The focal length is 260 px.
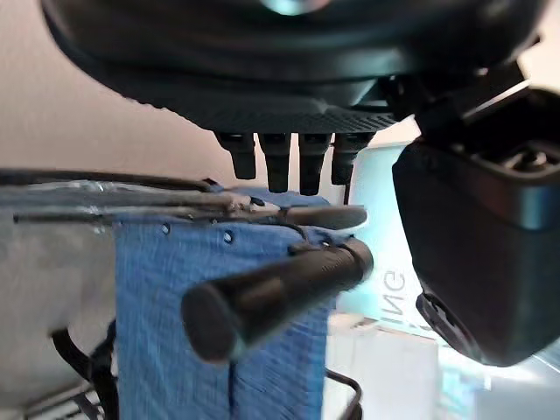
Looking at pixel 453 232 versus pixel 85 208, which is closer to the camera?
pixel 453 232

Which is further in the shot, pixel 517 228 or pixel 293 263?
pixel 293 263

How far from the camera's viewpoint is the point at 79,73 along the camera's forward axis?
61.0 centimetres

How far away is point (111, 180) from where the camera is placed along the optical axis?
1.064 ft

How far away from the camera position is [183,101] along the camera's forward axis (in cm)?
6.2

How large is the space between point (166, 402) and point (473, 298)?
0.388 m

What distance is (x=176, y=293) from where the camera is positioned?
0.315m

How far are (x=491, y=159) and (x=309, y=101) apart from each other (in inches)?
1.71

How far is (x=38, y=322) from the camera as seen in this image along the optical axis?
59.0 centimetres

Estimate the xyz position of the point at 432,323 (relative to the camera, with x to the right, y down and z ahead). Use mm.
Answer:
(47, 36, 92)

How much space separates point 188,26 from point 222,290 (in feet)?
0.177

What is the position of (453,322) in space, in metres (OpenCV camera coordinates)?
(0.050, 0.032, 0.083)

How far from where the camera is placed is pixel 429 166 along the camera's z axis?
0.073 metres

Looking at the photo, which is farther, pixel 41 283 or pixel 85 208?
pixel 41 283

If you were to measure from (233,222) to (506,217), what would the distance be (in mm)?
240

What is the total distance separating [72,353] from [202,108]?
83.0cm

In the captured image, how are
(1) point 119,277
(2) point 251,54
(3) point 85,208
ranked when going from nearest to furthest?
(2) point 251,54 < (3) point 85,208 < (1) point 119,277

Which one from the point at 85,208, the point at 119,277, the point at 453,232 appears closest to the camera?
the point at 453,232

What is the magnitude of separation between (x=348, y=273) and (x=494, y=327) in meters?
0.045

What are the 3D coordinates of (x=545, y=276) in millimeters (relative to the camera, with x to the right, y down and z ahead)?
(59, 13, 62)

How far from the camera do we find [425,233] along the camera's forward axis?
0.272 ft

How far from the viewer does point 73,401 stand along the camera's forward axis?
1.964ft

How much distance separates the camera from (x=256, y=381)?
0.253 meters
